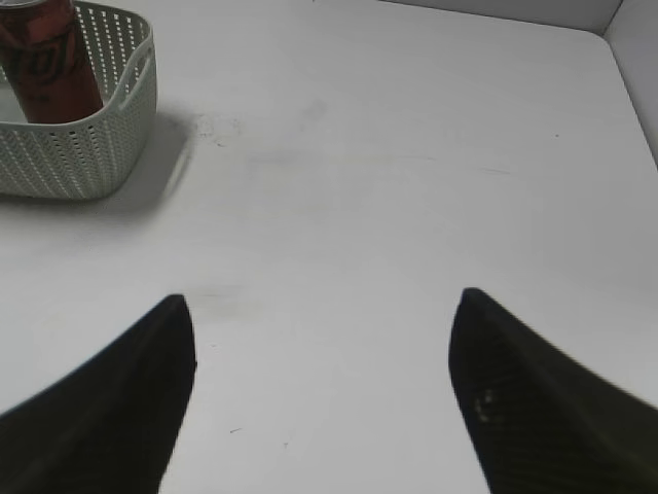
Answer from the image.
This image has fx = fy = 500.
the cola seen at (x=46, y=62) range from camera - 33.5 centimeters.
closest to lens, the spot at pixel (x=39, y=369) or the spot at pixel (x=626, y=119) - The spot at pixel (x=39, y=369).
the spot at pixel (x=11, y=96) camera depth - 46.2 centimeters.
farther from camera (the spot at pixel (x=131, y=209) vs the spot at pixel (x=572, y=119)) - The spot at pixel (x=572, y=119).
